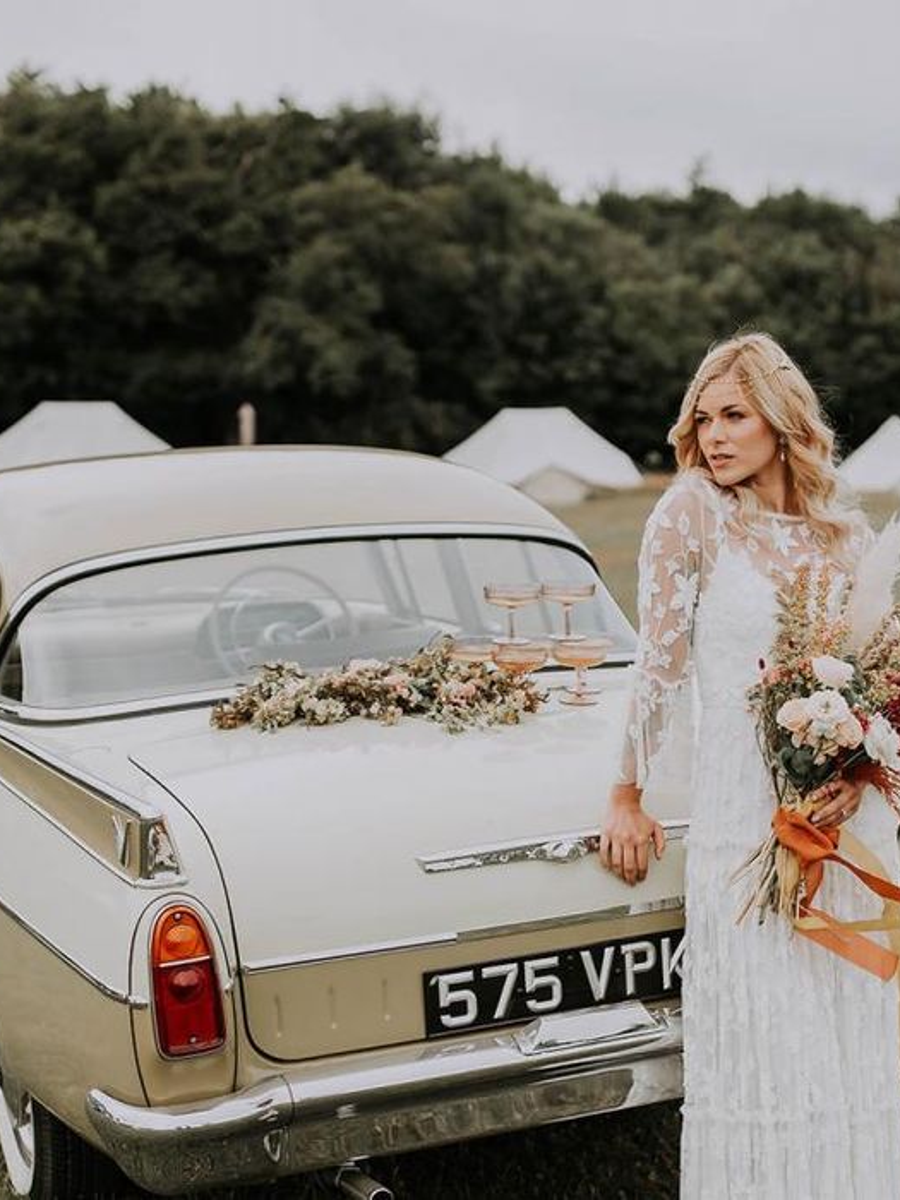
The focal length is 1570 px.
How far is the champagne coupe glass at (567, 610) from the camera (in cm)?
433.6
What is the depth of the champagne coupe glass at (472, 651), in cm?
400.4
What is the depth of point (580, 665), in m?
3.957
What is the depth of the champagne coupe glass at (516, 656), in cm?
393.4
